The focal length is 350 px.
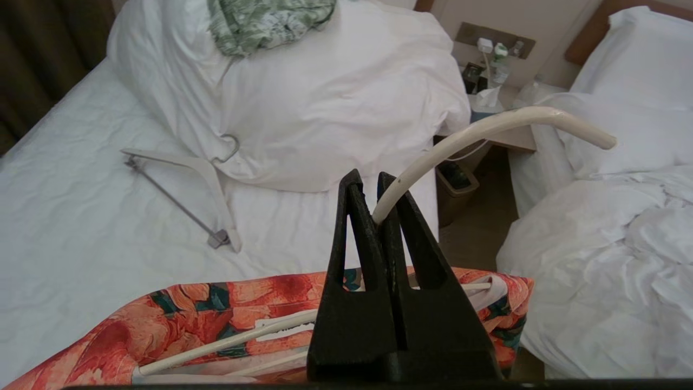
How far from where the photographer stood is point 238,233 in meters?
0.90

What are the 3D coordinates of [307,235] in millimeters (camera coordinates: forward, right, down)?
(927, -103, 109)

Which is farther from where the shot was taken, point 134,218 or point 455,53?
point 455,53

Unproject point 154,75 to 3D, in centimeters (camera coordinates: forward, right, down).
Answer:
(100.7, -55.3, -34.1)

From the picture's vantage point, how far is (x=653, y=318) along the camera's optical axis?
0.85 m

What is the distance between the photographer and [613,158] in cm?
115.3

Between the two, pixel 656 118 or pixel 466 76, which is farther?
pixel 466 76

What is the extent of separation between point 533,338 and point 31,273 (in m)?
1.29

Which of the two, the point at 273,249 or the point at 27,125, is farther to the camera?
the point at 27,125

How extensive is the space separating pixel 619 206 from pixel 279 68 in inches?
41.41

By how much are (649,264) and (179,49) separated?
1351 mm

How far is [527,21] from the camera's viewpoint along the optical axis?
140.1cm

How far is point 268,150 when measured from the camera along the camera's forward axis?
3.052 ft

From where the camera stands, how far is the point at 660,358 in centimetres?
79.2

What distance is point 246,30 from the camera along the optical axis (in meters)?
0.83

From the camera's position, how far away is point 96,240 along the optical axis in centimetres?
82.6

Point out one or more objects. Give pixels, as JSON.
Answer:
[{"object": "hanger", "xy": [476, 132]}]

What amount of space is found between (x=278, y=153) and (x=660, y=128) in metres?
1.33
